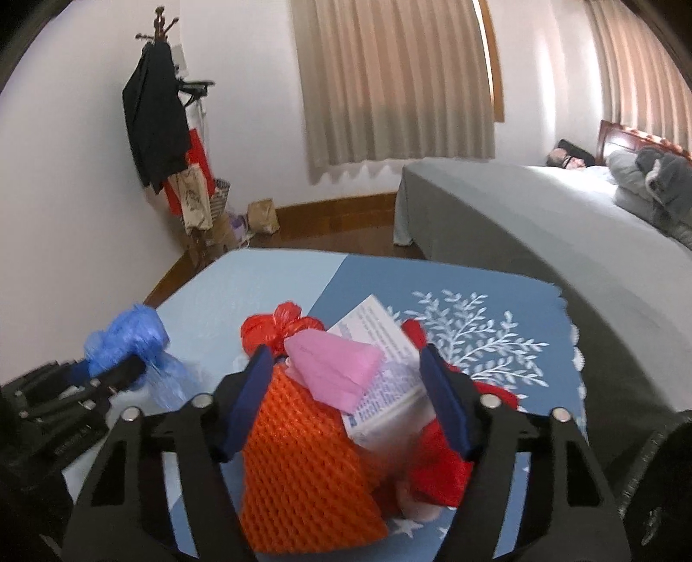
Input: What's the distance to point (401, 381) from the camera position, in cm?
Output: ~12.8 centimeters
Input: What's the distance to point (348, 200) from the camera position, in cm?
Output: ~201.3 centimeters
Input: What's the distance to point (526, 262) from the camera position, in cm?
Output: ~55.0 centimeters
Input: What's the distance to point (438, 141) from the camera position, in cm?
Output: ~172.8 centimeters
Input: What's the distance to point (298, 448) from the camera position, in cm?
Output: ~14.0 centimeters
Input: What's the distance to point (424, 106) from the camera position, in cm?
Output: ~157.7 centimeters
